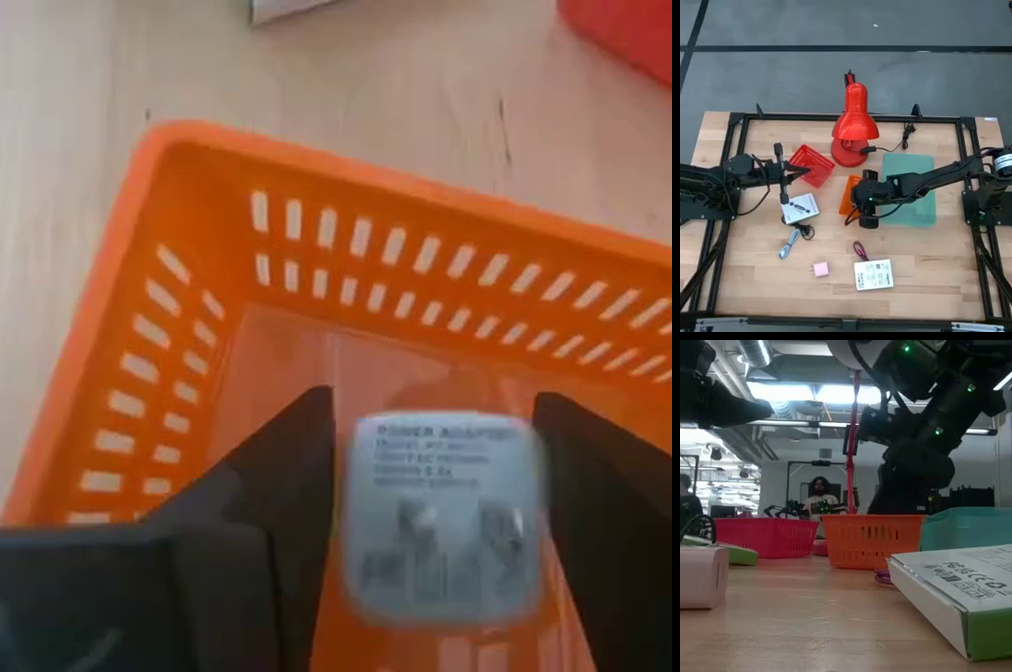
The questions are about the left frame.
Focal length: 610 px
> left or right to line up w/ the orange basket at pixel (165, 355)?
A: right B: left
B
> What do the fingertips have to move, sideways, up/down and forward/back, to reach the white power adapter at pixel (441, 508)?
0.1 in left, 0.1 in down and 0.7 in back.
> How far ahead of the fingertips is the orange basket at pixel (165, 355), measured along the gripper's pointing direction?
0.6 in.
